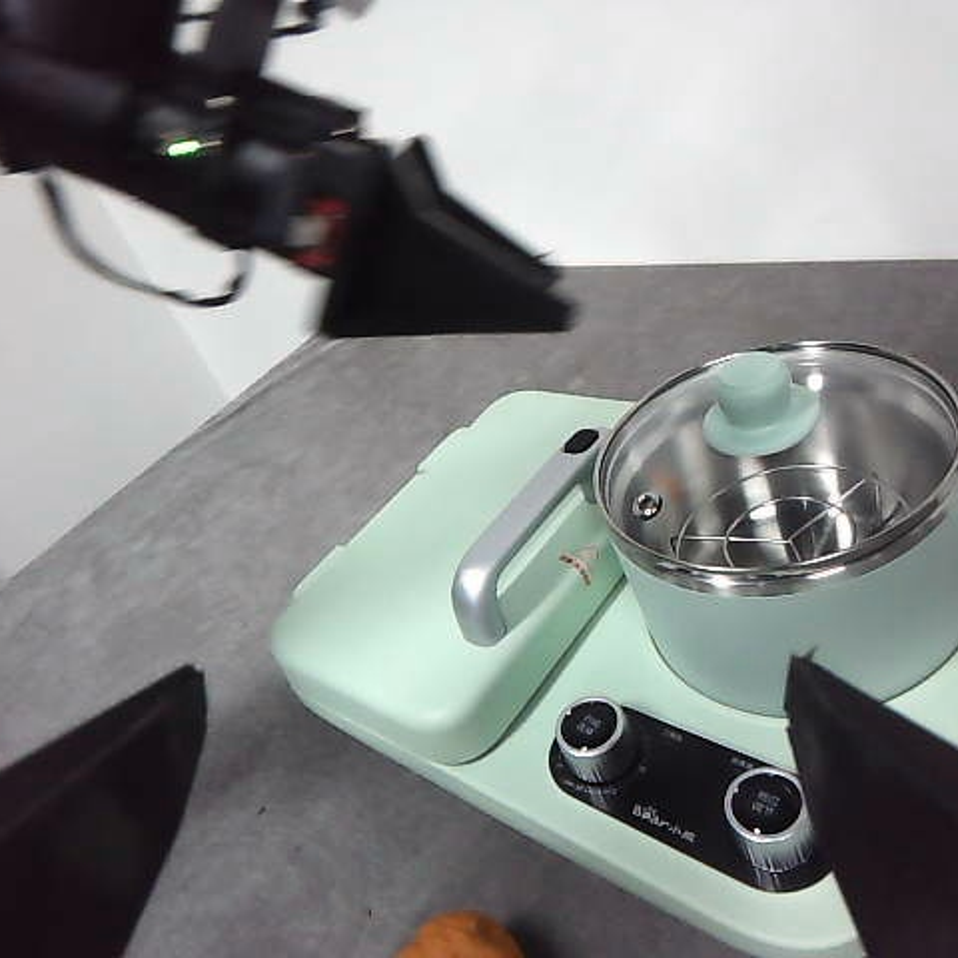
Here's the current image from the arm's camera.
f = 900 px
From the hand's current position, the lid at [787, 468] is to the right.
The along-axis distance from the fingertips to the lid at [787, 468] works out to 25.2 cm.
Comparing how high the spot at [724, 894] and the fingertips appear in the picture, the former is lower.
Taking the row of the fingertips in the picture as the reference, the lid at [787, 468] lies above it.
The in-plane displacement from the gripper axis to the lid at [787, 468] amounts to 12.3 cm right and 6.2 cm down.
